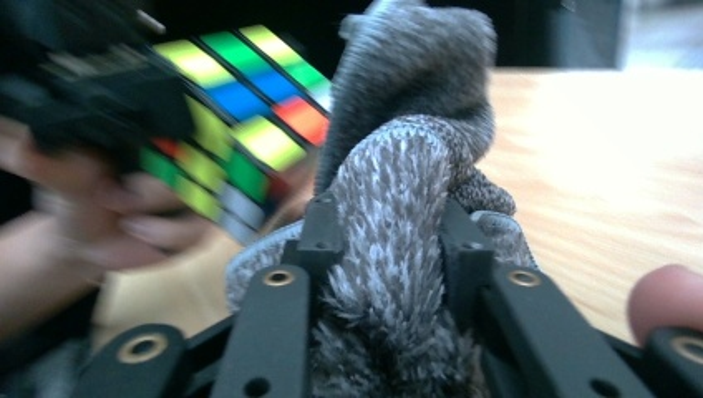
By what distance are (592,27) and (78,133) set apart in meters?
2.076

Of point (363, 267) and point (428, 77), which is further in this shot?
point (428, 77)

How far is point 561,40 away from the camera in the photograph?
4.031ft

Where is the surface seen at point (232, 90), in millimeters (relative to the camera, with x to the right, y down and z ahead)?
(-38, -35, 117)

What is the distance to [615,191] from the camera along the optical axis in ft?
0.870

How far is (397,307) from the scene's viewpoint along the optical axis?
7.3cm

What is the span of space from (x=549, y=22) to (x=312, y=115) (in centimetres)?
140.0

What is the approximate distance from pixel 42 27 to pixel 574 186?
1.134 feet

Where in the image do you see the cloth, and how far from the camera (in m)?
(398, 199), 0.083 m

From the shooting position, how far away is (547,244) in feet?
0.798

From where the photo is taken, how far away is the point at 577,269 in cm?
22.0

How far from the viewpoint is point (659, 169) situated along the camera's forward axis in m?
0.270

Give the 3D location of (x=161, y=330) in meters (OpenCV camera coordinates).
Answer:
(-0.033, 0.023, 0.062)

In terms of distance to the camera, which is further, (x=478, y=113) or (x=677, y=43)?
(x=677, y=43)

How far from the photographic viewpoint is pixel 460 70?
10.3cm

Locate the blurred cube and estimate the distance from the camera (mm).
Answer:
[241,106], 115 mm

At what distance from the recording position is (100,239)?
213 millimetres

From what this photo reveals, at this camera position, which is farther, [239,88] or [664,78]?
[664,78]

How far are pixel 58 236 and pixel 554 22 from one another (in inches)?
57.12
